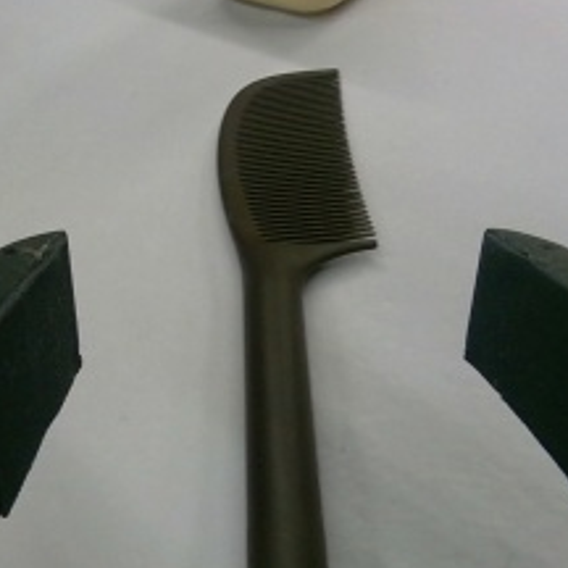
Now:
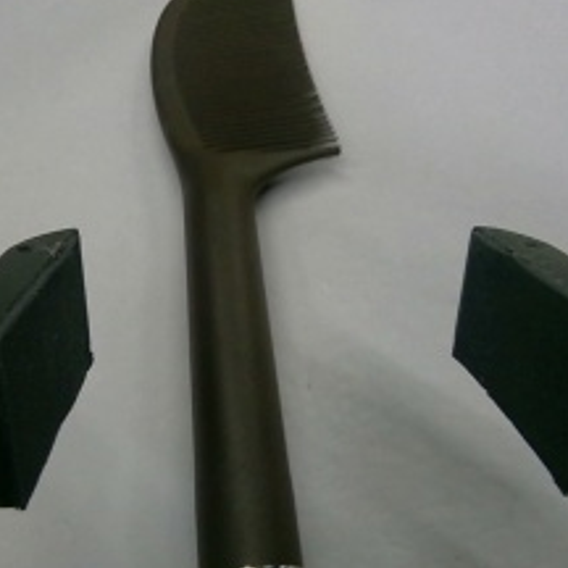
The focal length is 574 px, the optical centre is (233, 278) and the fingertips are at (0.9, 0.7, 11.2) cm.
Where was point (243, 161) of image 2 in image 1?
[292, 250]
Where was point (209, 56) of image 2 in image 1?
[267, 150]
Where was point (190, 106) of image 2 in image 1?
[248, 197]
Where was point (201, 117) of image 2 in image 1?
[257, 207]
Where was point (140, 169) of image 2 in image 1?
[204, 249]
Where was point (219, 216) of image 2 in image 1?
[272, 294]
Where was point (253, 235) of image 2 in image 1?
[300, 316]
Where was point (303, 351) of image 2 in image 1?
[338, 417]
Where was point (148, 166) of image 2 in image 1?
[212, 247]
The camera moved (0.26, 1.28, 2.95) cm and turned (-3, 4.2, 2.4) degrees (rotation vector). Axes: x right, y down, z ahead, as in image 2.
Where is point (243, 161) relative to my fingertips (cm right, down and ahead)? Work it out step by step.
Same point in image 1: (292, 250)
Lens distortion: small
With the camera's turn undone = (292, 250) rotated by (3, -4.2, -2.4) degrees = (248, 218)
Parallax in y = 218 − 161 = 57 px
Pixels from centre = 218 − 278 = -60 px
Depth = (focal length × move down − pixels from centre × move ahead) / parallax = (574 × 1.28 − (-60) × 2.95) / 57 = (734.72 − (-177)) / 57 = 911.72 / 57 = 16.0 cm
Right of the camera = (x − centre x) × depth / focal length = (243 − 233) × 16.0 / 574 = 0.3 cm
Down from the camera = (y − centre y) × depth / focal length = (161 − 278) × 16.0 / 574 = -3.3 cm
Offset = (right, down, depth) − fingertips = (0.3, -3.3, 16.0) − (0.9, 0.7, 11.2) = (-0.6, -4.0, 4.8) cm
Between the fingers? no
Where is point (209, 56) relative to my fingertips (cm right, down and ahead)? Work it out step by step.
Same point in image 1: (267, 150)
Lens distortion: small
With the camera's turn undone = (267, 150) rotated by (3, -4.2, -2.4) degrees = (219, 118)
Parallax in y = 118 − 56 = 62 px
Pixels from centre = 118 − 278 = -160 px
Depth = (focal length × move down − pixels from centre × move ahead) / parallax = (574 × 1.28 − (-160) × 2.95) / 62 = (734.72 − (-472)) / 62 = 1206.72 / 62 = 19.5 cm
Right of the camera = (x − centre x) × depth / focal length = (209 − 233) × 19.5 / 574 = -0.8 cm
Down from the camera = (y − centre y) × depth / focal length = (56 − 278) × 19.5 / 574 = -7.5 cm
Offset = (right, down, depth) − fingertips = (-0.8, -7.5, 19.5) − (0.9, 0.7, 11.2) = (-1.7, -8.2, 8.3) cm
Between the fingers? no
